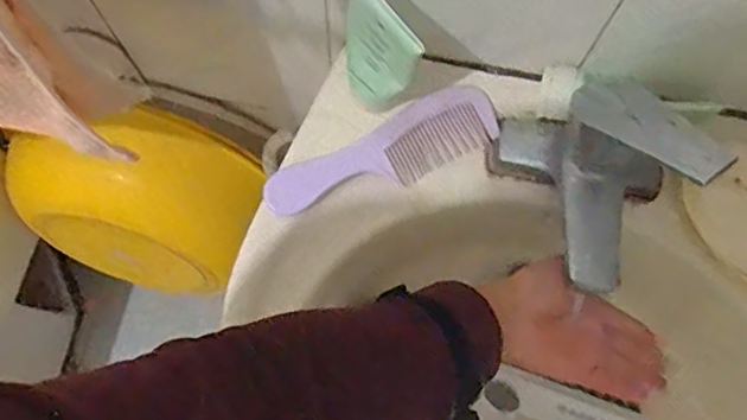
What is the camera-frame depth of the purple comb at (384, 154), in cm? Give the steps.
Opposite edges: (272, 212), (491, 100)
True size parallel to the image plane ≈ 19.1 cm
Size in pixels = √((491 − 272)² + (212 − 100)²) = 246 px
Focal length ≈ 670 px
Distance = focal length × true size / size in pixels = 670 × 19.1 / 246 = 52.0 cm
